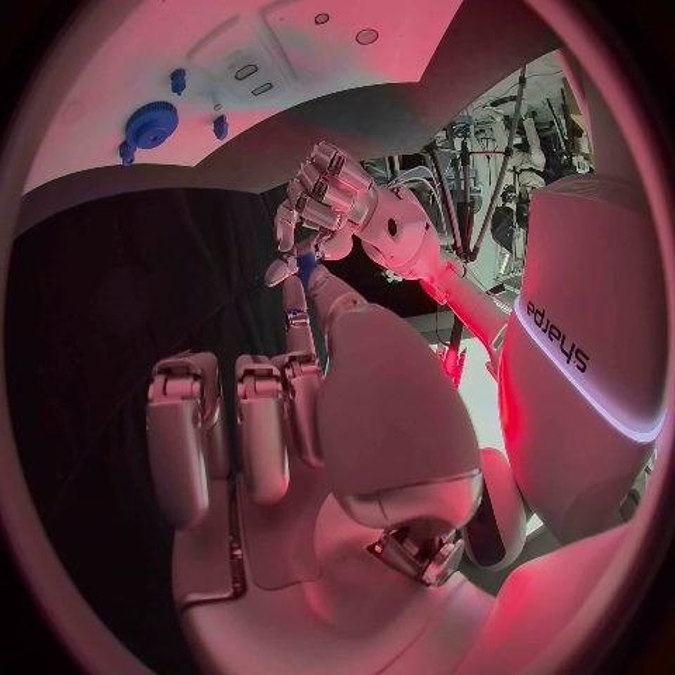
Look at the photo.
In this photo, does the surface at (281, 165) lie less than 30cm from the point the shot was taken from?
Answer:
No.
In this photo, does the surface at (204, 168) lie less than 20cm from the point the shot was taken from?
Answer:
No.
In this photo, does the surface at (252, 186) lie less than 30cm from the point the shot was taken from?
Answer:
No.
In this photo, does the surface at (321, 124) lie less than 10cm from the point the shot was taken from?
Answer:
No.
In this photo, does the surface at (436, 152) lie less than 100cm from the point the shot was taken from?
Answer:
Yes.
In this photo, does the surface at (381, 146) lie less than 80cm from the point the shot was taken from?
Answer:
Yes.
